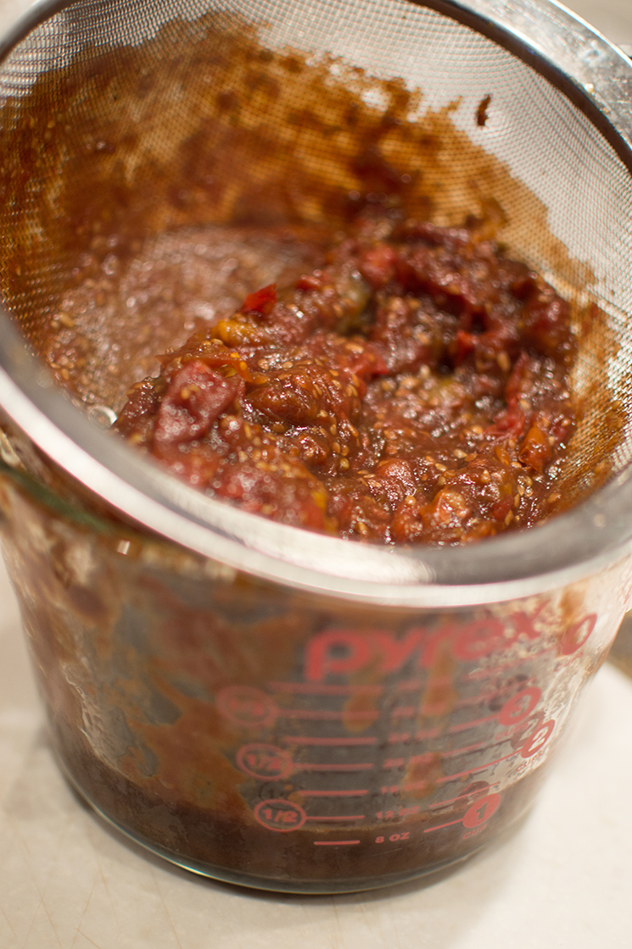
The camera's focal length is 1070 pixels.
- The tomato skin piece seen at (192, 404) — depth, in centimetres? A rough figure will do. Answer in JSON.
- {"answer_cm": 25}
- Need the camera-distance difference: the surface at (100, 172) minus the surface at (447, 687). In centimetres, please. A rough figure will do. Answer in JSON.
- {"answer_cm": 13}
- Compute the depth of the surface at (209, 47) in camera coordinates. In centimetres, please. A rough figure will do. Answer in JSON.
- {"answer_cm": 35}
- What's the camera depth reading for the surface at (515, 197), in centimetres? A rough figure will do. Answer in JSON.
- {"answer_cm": 37}
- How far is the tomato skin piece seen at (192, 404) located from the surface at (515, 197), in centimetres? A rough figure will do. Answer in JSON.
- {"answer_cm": 17}
